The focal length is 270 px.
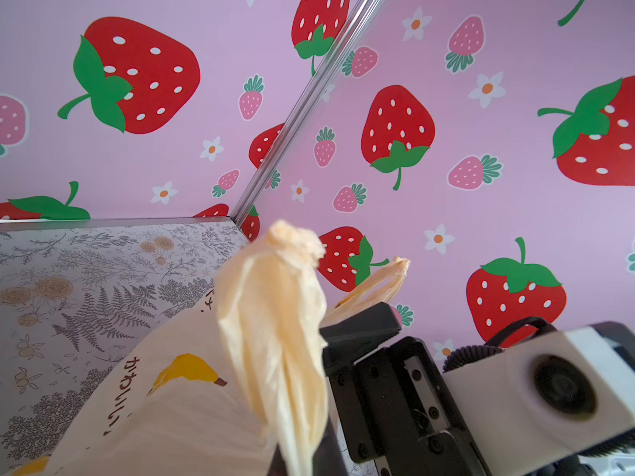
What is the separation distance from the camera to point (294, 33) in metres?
0.59

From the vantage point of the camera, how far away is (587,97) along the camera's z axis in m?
0.51

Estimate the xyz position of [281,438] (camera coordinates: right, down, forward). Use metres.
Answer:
(-0.009, 0.048, 0.065)

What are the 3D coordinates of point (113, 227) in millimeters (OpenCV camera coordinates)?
(-412, -19, 522)

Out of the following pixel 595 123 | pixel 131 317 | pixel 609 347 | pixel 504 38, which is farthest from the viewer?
pixel 504 38

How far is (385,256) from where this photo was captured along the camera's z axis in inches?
27.24

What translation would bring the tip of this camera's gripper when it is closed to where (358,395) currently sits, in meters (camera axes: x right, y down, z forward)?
(0.031, 0.041, 0.079)

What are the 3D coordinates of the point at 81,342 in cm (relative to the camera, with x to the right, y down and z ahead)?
(-33.0, 13.6, 35.4)

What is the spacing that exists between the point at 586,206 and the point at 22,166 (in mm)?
959

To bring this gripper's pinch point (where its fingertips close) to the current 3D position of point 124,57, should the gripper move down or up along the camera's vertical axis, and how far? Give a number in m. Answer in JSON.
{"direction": "up", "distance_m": 0.308}

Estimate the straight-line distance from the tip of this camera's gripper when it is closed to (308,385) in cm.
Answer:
2.3

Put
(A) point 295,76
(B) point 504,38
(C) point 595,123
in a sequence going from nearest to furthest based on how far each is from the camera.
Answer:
(C) point 595,123 → (B) point 504,38 → (A) point 295,76

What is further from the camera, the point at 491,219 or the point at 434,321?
the point at 434,321

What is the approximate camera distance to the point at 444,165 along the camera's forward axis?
61.9cm

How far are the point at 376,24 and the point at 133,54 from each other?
0.54 metres

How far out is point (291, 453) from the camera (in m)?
0.06

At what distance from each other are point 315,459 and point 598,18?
0.77 meters

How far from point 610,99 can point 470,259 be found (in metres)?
0.34

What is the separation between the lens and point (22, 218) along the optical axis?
43.2cm

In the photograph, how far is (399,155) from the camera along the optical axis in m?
0.66

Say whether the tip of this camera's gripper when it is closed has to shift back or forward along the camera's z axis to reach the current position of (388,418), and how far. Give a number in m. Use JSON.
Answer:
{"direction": "forward", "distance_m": 0.068}

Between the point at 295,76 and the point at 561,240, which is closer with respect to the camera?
the point at 561,240

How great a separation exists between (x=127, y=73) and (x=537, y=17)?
73.5 centimetres

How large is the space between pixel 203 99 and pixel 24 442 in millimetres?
543

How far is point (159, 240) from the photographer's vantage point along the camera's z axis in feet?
1.89

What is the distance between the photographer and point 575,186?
525 mm

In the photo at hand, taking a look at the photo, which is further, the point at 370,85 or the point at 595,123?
the point at 370,85
